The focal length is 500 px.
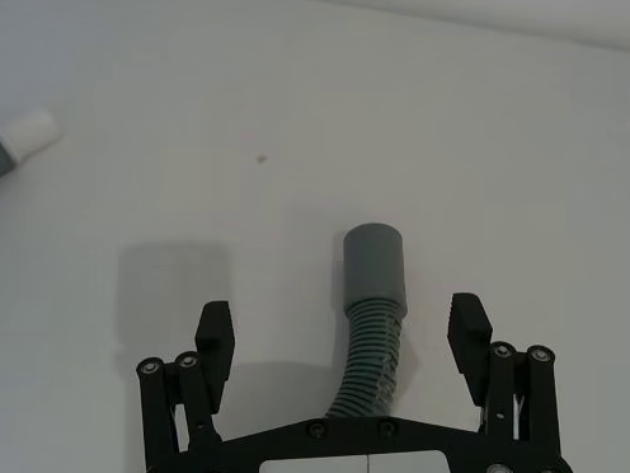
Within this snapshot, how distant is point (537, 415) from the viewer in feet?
0.426

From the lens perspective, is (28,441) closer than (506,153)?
Yes

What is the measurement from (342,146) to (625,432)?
0.211 m

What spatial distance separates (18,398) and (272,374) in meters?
0.108

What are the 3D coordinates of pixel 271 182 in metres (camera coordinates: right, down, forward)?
(-0.025, -0.031, 0.291)

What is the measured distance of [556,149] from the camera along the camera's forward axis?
31.6 cm

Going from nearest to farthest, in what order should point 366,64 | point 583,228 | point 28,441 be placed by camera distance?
point 28,441, point 583,228, point 366,64

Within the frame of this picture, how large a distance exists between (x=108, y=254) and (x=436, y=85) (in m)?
0.239

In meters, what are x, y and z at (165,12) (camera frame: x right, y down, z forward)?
(-0.106, -0.159, 0.362)

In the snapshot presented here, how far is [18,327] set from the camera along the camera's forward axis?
228 millimetres

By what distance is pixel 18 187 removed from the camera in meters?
0.268

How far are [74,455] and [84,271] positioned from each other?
89mm

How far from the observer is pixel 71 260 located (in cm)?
25.0

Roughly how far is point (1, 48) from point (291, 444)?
33.8 cm

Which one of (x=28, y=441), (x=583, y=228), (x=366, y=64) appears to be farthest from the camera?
(x=366, y=64)

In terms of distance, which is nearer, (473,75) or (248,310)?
(248,310)

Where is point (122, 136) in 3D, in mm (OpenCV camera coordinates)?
(-113, -58, 296)

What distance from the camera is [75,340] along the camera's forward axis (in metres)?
0.227

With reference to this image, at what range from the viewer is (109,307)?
0.785 ft

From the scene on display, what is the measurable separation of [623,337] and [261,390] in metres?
0.177

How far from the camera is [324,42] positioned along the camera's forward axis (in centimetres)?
36.1

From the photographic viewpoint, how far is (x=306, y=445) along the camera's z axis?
4.39 inches
